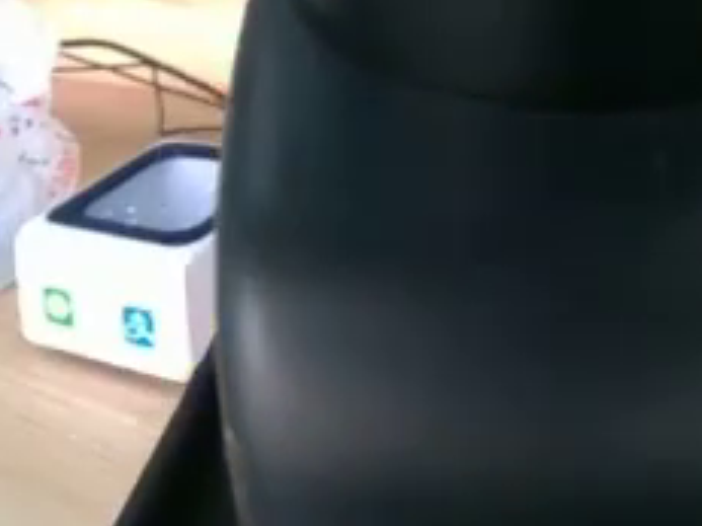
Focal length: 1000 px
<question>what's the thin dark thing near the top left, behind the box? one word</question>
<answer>Cable</answer>
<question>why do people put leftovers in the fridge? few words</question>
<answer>To keep them from spoiling</answer>
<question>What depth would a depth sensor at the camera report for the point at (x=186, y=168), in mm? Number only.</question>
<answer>496</answer>
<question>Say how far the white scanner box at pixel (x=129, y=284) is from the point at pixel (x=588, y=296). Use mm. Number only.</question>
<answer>382</answer>
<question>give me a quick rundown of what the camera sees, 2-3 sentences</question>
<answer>A large, smooth black object fills most of the right side and blocks much of the view. To its left, a white box with a dark-rimmed top and small green and blue icons sits on a light wood surface. There's also a dark cable behind the box and some whitish, see-through material with red specks at the left edge.</answer>
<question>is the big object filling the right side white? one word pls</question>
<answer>No</answer>
